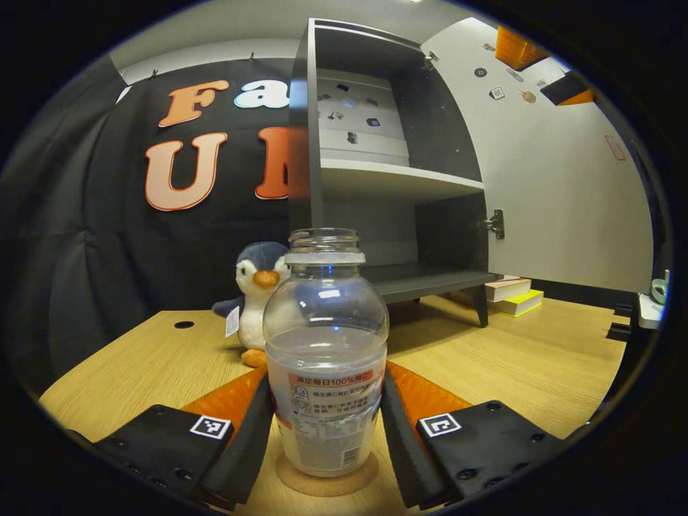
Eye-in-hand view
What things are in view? A clear bottle, a penguin plush, an open cabinet, large letters on a dark cloth, and gripper fingers on a wooden table.
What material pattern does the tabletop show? Woodgrain
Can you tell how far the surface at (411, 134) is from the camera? 23.8 inches
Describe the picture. A gripper with black and orange fingers is around a clear open bottle on a wooden table, with a penguin plush and an open cabinet behind it.
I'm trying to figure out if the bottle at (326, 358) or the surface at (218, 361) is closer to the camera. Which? The bottle at (326, 358)
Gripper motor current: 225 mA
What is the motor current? 225 mA
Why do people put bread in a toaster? To make it warm, brown and crisp.
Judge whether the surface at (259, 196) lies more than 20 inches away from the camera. Yes
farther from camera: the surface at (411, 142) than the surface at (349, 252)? Yes
